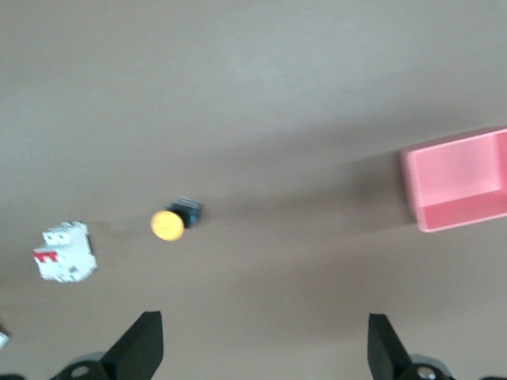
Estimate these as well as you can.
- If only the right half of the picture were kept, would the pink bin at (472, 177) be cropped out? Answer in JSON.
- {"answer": "no"}
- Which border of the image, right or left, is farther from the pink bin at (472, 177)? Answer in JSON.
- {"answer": "left"}
